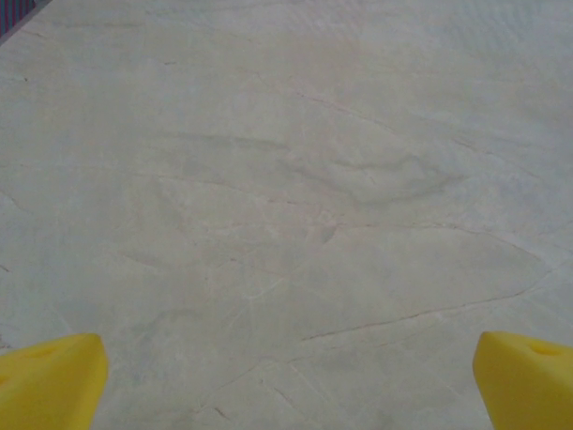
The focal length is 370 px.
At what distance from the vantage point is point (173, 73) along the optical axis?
10.04 inches

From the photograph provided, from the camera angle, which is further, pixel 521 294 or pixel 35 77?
pixel 35 77

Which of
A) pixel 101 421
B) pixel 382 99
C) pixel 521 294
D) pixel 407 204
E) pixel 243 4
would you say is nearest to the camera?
pixel 101 421

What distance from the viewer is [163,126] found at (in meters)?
0.222

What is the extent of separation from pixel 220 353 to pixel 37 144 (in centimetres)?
16.8

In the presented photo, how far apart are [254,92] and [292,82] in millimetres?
28

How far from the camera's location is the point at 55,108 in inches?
9.13

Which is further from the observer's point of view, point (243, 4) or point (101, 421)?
point (243, 4)

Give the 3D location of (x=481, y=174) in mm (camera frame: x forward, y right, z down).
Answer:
(201, 107, -22)

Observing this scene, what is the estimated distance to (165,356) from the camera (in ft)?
0.469

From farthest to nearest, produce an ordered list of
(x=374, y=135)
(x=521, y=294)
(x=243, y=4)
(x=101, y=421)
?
(x=243, y=4)
(x=374, y=135)
(x=521, y=294)
(x=101, y=421)

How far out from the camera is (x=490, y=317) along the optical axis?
0.503ft

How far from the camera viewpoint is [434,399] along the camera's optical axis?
0.135 metres

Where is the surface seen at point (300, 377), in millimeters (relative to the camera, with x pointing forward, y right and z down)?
(139, 5, 62)

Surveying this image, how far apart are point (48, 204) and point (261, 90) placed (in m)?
0.142

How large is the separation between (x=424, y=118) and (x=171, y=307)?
183 millimetres

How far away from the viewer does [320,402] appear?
134mm

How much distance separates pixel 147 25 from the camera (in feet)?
0.966

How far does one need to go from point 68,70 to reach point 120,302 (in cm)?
19.0

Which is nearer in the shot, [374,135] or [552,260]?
[552,260]

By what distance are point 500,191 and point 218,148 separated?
0.510 ft

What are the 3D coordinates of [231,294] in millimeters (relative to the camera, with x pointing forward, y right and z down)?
(159, -24, 34)

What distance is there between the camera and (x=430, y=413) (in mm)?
132
